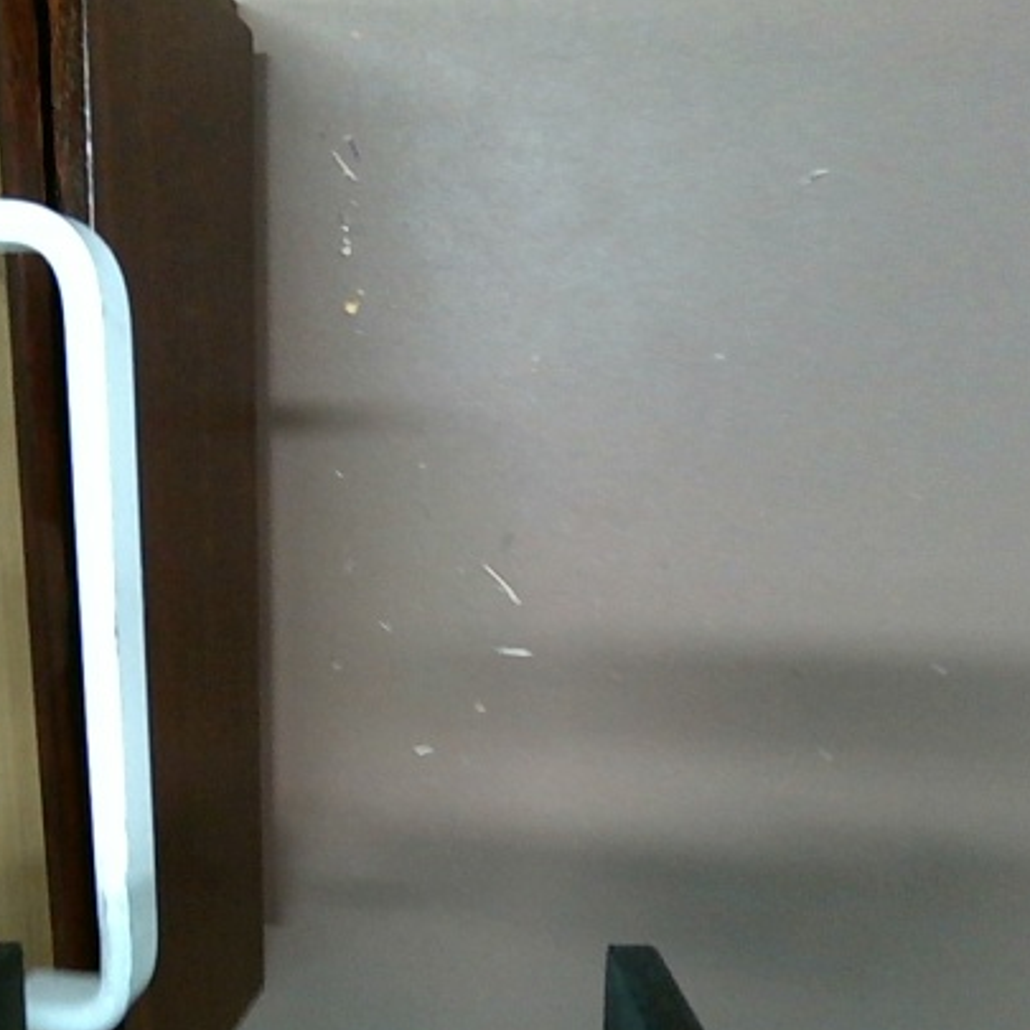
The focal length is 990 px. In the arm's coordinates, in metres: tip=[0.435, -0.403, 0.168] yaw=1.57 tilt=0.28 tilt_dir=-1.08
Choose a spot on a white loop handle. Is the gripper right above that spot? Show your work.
White loop handle: pixel (110, 591)
Where the gripper would land: (476, 671)
Gap right in the image ≈ -0.045 m
Gap up in the image ≈ 0.059 m
Image right, in the arm's axes = (cos(yaw), sin(yaw)) = (cos(1.57), sin(1.57)) = (0.001, 1.000)
Image up, in the arm's axes = (-sin(yaw), cos(yaw)) = (-1.000, 0.001)
Move = gap right * image right + gap up * image up = -0.045 * (0.001, 1.000) + 0.059 * (-1.000, 0.001) = (-0.059, -0.045) m
Target = tip + move = (0.435, -0.403) + (-0.059, -0.045) = (0.376, -0.448) m
Length of the move = sqrt((-0.059)^2 + (-0.045)^2) = 0.074 m
Lined up (within 0.02 m)? 0.074 >= 0.02, so no
